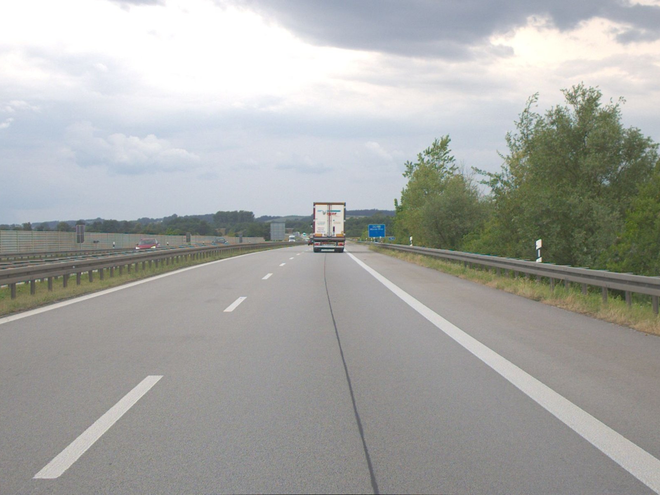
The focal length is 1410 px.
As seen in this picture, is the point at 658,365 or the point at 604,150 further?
the point at 604,150

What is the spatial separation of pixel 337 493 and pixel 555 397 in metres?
5.13

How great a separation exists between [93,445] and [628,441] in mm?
3832

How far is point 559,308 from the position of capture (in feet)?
88.9

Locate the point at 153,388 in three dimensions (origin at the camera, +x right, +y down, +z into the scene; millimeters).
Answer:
(-1668, 1323, 13348)

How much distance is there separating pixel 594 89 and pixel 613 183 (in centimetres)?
325

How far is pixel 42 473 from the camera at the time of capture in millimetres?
8750

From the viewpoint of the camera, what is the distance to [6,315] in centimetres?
2427

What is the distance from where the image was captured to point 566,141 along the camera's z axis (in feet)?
151

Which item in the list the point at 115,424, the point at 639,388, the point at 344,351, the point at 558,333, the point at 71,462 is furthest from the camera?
the point at 558,333

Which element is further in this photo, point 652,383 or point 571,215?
point 571,215

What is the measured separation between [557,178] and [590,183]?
115 centimetres

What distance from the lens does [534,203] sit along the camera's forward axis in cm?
5377

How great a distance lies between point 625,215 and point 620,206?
1.61ft

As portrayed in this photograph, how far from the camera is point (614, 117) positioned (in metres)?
45.4

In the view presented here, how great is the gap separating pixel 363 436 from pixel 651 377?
201 inches

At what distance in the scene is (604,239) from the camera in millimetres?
43474

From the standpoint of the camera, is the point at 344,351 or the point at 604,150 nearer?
the point at 344,351

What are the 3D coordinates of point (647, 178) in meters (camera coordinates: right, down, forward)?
(10.35, -2.22, 46.12)

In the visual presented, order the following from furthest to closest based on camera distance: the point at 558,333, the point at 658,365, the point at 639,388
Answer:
the point at 558,333 → the point at 658,365 → the point at 639,388

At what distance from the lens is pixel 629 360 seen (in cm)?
1653

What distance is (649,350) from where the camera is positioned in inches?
703

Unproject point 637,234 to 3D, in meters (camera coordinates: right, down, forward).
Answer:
(8.24, -0.36, 37.88)
